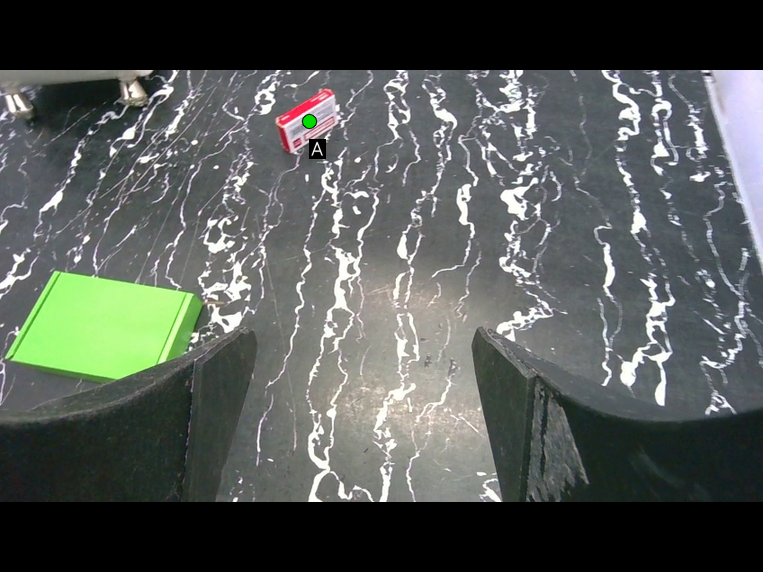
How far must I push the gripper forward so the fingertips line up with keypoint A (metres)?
0.326m
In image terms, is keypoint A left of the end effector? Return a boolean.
true
